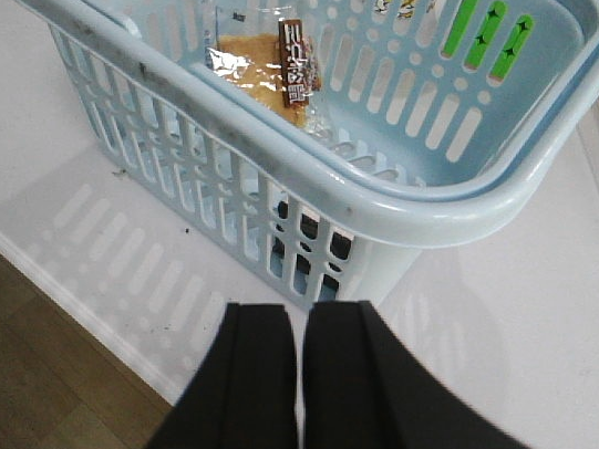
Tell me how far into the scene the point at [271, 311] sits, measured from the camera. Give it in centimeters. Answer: 10.8 cm
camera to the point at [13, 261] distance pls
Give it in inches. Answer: 14.7 in
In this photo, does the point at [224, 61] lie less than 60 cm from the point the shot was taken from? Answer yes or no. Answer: yes
